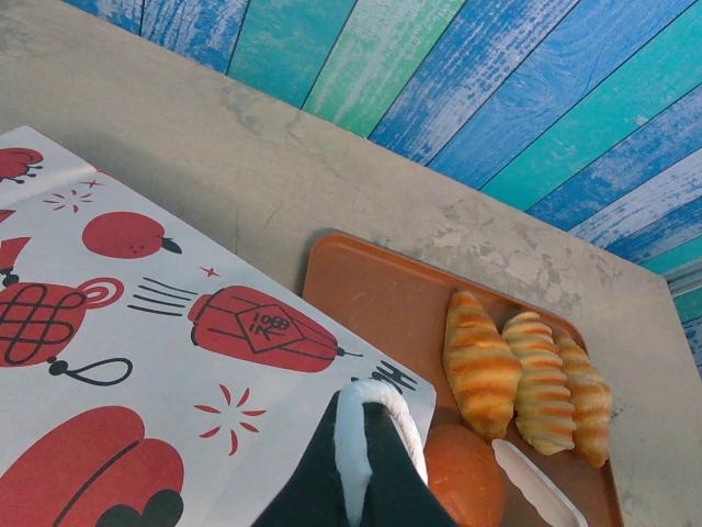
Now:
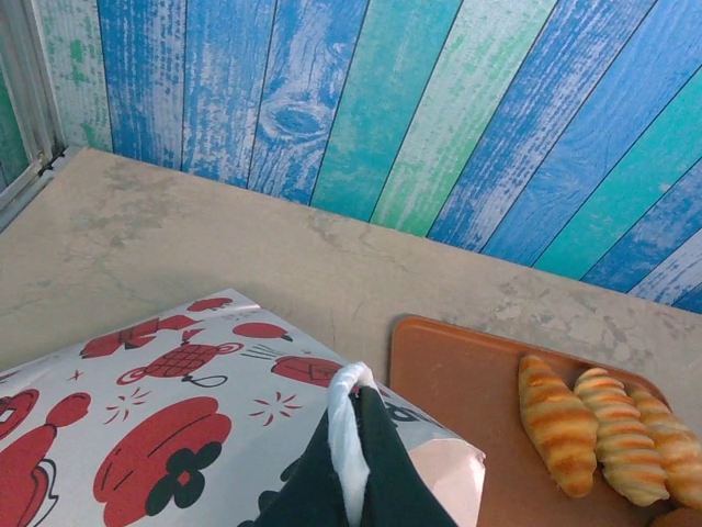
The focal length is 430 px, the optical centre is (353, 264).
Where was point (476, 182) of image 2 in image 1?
[438, 78]
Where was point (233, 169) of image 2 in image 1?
[118, 2]
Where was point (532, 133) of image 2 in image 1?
[517, 23]
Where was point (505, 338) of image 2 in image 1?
[439, 269]
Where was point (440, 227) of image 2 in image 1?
[386, 129]
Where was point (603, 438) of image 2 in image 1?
[524, 387]
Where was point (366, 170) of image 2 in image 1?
[304, 37]
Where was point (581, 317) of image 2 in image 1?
[521, 253]
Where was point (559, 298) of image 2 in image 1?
[503, 229]
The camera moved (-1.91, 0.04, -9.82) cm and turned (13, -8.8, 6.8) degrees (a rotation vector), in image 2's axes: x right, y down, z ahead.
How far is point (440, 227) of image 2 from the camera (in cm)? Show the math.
In image 1: (386, 129)
Lens distortion: small
With the camera's turn undone = (386, 129) rotated by (-13, 8.8, -6.8) degrees = (441, 222)
Parallax in y = 222 - 227 = -5 px, too small to triangulate
Depth by eye ~ 66.5 cm
